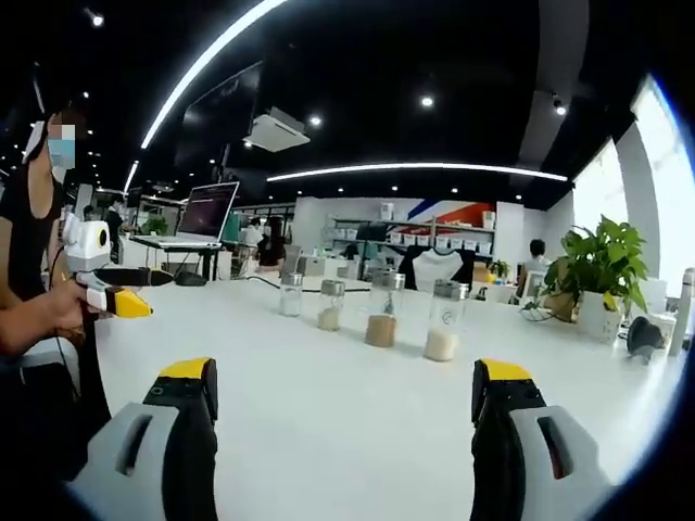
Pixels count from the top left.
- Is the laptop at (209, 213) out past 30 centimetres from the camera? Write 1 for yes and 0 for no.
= 1
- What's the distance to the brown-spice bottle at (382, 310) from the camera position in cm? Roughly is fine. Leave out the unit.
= 35
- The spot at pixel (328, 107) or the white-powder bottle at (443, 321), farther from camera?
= spot at pixel (328, 107)
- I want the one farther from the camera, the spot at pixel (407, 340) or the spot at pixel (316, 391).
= spot at pixel (407, 340)
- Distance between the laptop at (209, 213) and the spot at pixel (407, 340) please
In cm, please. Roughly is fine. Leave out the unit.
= 81
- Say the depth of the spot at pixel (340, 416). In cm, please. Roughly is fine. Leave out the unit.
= 17
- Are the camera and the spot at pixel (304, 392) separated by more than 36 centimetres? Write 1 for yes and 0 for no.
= 0
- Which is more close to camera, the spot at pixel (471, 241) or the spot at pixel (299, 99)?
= spot at pixel (299, 99)
